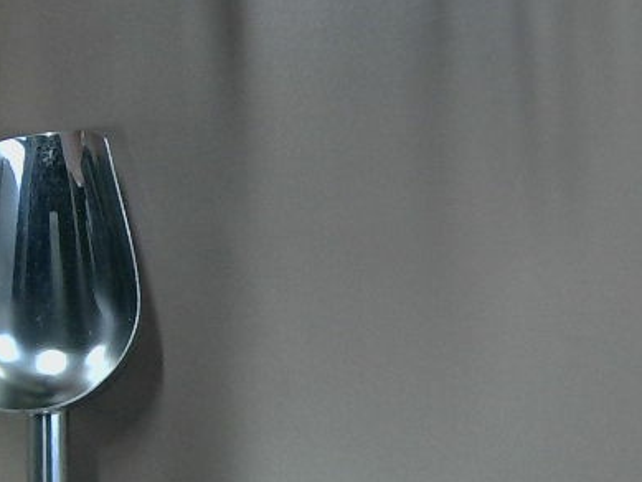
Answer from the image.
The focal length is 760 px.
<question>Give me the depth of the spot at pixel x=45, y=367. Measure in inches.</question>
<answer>14.8</answer>
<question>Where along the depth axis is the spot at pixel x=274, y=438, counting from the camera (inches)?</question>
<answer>15.6</answer>
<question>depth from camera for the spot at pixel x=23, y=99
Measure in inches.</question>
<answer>16.4</answer>
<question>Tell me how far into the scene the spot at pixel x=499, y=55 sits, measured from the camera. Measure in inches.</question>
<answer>16.0</answer>
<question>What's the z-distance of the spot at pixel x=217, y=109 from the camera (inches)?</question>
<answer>16.2</answer>
